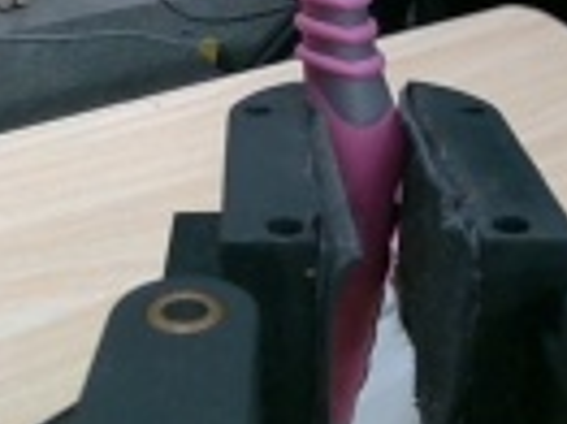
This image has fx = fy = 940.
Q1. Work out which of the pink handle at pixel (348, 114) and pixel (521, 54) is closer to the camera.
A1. I'd say the pink handle at pixel (348, 114).

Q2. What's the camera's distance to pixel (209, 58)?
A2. Approximately 176.1 cm.

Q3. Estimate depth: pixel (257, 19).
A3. Approximately 188.1 cm.

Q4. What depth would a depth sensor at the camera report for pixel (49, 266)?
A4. Estimated at 39.6 cm.

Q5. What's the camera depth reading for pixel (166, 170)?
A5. Maybe 45.4 cm.

